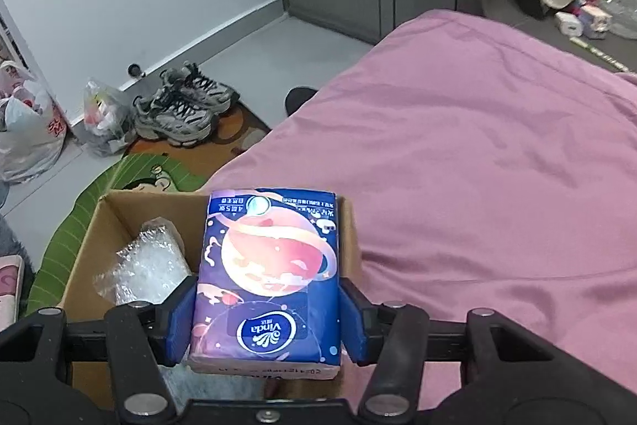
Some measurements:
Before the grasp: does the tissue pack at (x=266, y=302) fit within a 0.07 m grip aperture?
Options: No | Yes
Yes
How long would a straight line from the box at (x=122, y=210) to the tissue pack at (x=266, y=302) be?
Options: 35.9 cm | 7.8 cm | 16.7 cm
16.7 cm
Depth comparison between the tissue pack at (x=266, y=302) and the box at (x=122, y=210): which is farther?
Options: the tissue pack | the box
the box
